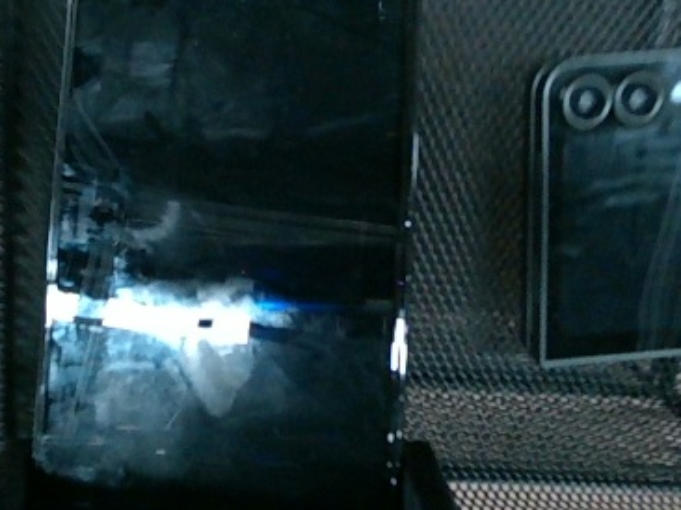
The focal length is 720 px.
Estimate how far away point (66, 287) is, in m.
0.140
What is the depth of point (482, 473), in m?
0.227
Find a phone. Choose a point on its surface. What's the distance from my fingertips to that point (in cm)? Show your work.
Where the fingertips would meet: at (223, 469), depth: about 16.4 cm
Phone: at (668, 153), depth: about 18.1 cm
Ahead = object depth - fingertip depth = 18.1 - 16.4 = 1.7 cm
Right of the fingertips: about 11.2 cm
Down from the fingertips: about -7.3 cm
Straight-line distance = sqrt(ahead^2 + right^2 + down^2) = sqrt(1.7^2 + 11.2^2 + (-7.3)^2) = 13.5 cm
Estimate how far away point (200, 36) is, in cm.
14.1
